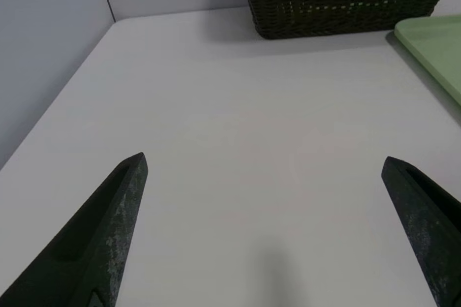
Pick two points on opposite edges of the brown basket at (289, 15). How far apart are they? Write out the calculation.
Physical size ≈ 21.2 cm
Edge pixels: (253, 17), (412, 17)
Size in pixels = 412 − 253 = 159 px
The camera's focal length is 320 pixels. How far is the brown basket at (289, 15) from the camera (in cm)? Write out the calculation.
Depth = focal length × physical size ÷ size in pixels = 320 × 21.2 ÷ 159 = 42.7 cm
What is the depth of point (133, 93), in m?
0.373
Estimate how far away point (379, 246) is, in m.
0.198
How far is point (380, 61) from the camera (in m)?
0.371
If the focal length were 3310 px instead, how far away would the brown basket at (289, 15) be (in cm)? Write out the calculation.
Depth = focal length × physical size ÷ size in pixels = 3310 × 21.2 ÷ 159 = 441.3 cm
